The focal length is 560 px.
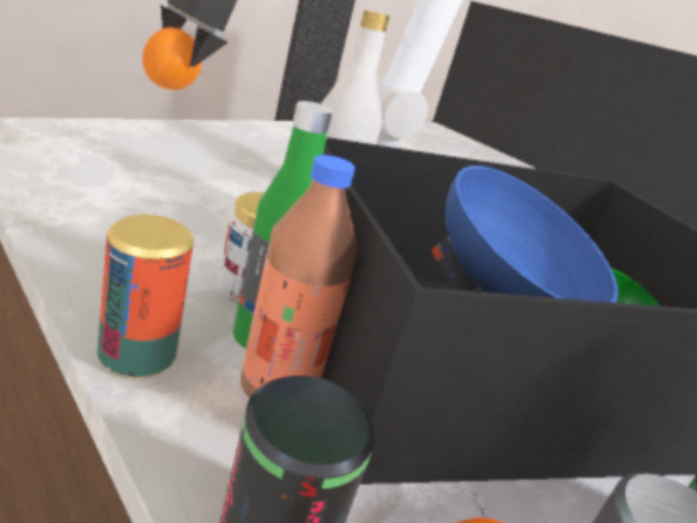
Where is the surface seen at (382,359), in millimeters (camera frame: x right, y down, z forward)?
(22, 66, 389)

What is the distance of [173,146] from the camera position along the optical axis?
0.93 metres

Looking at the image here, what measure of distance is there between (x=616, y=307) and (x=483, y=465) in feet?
0.52

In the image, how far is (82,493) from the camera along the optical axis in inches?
52.35

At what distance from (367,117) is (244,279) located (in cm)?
24.3

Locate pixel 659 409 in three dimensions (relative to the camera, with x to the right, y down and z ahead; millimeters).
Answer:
(247, 116, 480)

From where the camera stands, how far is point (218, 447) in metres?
0.42

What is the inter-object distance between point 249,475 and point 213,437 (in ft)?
0.44

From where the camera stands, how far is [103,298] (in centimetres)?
43.1

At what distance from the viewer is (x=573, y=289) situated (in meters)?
0.52

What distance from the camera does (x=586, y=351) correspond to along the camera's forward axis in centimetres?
42.0

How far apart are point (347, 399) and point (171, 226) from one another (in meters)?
0.20

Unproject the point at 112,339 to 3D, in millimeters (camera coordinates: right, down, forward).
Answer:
(-188, 62, 438)

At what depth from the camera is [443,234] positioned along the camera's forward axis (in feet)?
2.31

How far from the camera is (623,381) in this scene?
0.45 m

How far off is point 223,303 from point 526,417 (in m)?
0.31

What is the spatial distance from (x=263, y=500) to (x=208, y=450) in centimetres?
12.8

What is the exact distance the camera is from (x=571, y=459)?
48.4 cm
